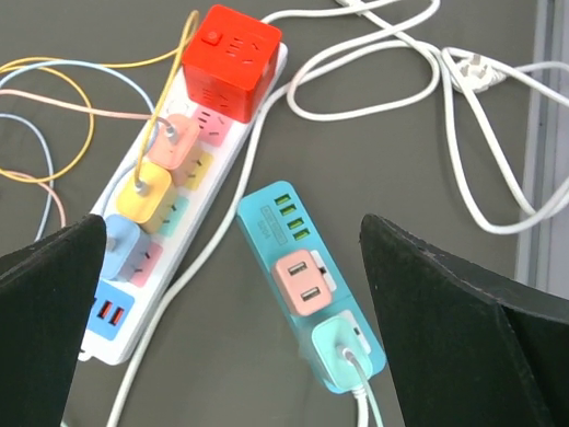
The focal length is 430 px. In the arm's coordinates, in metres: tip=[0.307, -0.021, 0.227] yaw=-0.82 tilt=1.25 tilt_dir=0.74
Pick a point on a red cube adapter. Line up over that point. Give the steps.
Red cube adapter: at (229, 59)
Spot straight below the gripper: (224, 289)
Offset right in the picture: about -0.001 m
Offset up in the picture: about 0.154 m
Picture right, in the arm's axes = (cos(yaw), sin(yaw)) = (cos(-0.82), sin(-0.82)) = (0.682, -0.731)
Picture up, in the arm's axes = (-sin(yaw), cos(yaw)) = (0.731, 0.682)
Move = offset right * picture right + offset up * picture up = -0.001 * (0.682, -0.731) + 0.154 * (0.731, 0.682) = (0.112, 0.106) m
Target = tip + move = (0.307, -0.021) + (0.112, 0.106) = (0.419, 0.085) m
Length of the move = sqrt(0.112^2 + 0.106^2) = 0.154 m
Already lined up (within 0.02 m)? 0.154 >= 0.02, so no
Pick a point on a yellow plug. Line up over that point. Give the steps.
Yellow plug: at (147, 208)
Spot straight below the gripper: (224, 289)
Offset right in the picture: about -0.055 m
Offset up in the picture: about 0.046 m
Picture right, in the arm's axes = (cos(yaw), sin(yaw)) = (cos(-0.82), sin(-0.82)) = (0.682, -0.731)
Picture up, in the arm's axes = (-sin(yaw), cos(yaw)) = (0.731, 0.682)
Move = offset right * picture right + offset up * picture up = -0.055 * (0.682, -0.731) + 0.046 * (0.731, 0.682) = (-0.004, 0.072) m
Target = tip + move = (0.307, -0.021) + (-0.004, 0.072) = (0.303, 0.051) m
Length of the move = sqrt((-0.004)^2 + 0.072^2) = 0.072 m
Already lined up (within 0.02 m)? 0.072 >= 0.02, so no
